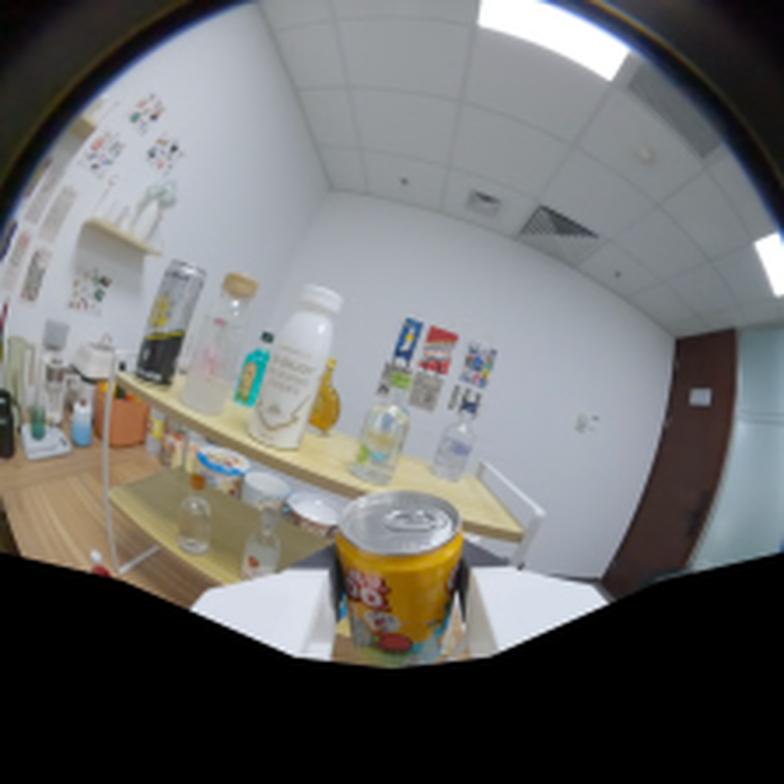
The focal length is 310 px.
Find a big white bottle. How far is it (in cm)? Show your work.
Location: (299, 365)
Endpoints: (272, 358), (319, 374)
Span in the image = √((319 - 272)² + (374 - 358)²) = 50 px
Physical span ≈ 4.3 cm
Distance from the camera = focal length × physical span / span in the image = 310 × 4.3 / 50 = 26.7 cm
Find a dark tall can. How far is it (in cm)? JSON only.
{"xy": [169, 323], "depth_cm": 26.0}
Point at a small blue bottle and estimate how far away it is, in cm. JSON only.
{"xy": [257, 372], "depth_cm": 36.5}
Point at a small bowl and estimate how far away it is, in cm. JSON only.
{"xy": [316, 512], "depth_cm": 67.0}
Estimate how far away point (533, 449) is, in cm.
204.4
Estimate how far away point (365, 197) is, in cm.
207.7
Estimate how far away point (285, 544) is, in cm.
37.2
